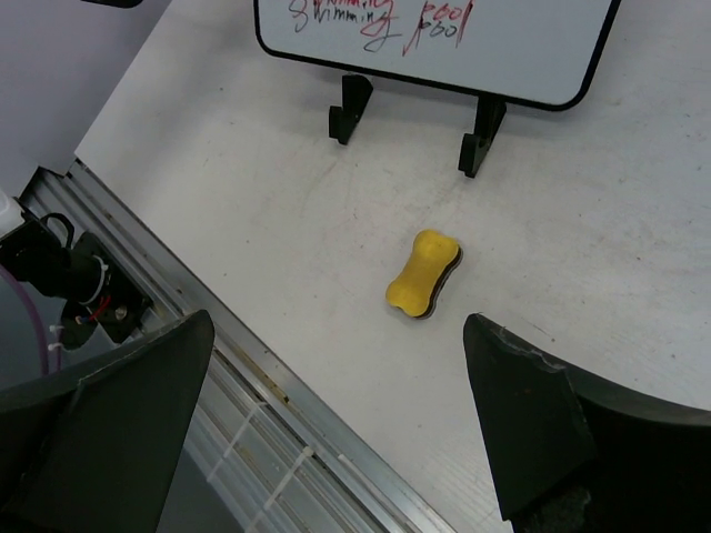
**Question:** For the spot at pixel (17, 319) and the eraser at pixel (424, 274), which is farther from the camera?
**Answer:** The spot at pixel (17, 319).

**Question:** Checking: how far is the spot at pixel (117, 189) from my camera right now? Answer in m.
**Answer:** 0.638 metres.

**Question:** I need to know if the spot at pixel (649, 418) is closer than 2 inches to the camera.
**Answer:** Nope.

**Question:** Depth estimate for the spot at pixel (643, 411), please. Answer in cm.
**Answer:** 6.9 centimetres.

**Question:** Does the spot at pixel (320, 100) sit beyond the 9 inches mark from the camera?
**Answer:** Yep.

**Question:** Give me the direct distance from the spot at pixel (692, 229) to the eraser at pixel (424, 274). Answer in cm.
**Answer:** 18.9 centimetres.

